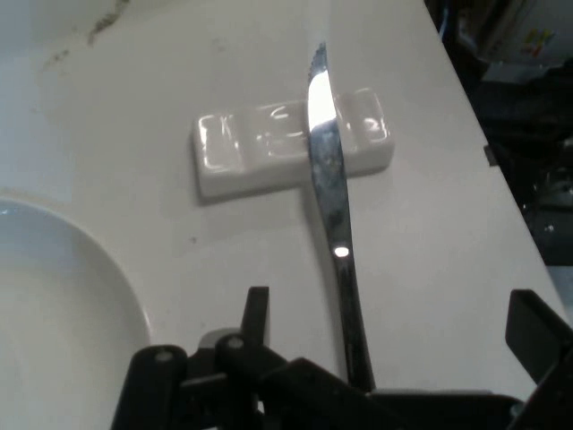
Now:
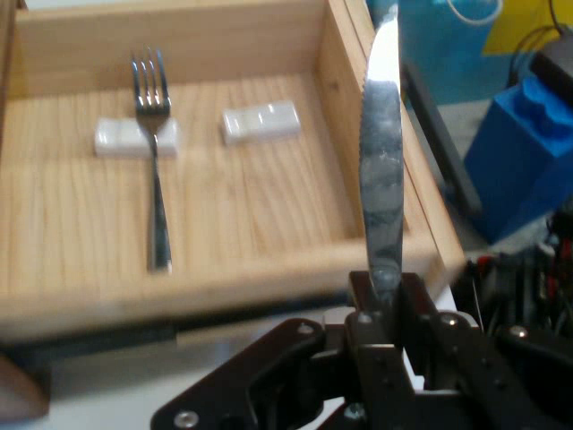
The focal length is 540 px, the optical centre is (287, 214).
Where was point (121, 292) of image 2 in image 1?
out of view
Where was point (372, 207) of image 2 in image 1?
moved
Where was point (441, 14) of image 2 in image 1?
out of view
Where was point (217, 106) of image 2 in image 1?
out of view
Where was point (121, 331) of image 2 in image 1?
out of view
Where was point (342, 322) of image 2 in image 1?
on the gripper
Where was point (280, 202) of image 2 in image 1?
out of view
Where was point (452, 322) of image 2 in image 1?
on the gripper
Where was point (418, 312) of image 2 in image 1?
on the gripper
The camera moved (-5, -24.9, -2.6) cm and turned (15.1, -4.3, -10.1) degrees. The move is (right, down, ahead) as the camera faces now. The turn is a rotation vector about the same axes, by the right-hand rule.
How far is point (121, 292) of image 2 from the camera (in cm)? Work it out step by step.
In image 1: out of view, so can't triangulate
Depth by eye ≈ 35.9 cm
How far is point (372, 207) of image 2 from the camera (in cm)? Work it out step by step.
In image 1: it moved, so can't triangulate
Depth by eye ≈ 17.5 cm
